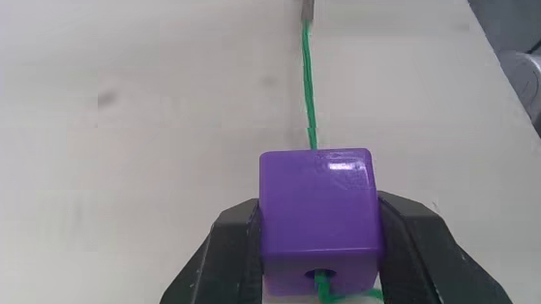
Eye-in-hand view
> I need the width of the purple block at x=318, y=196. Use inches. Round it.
1in
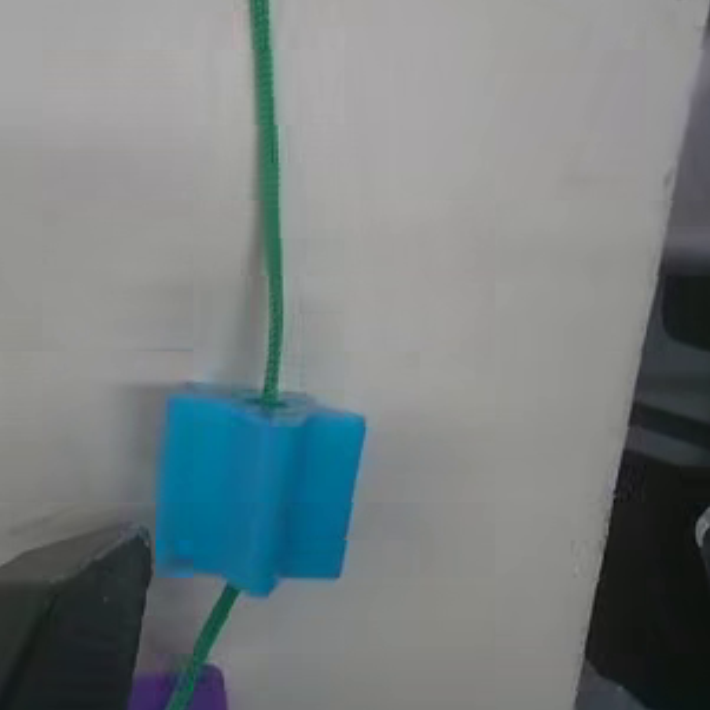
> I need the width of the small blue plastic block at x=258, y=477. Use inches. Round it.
1in
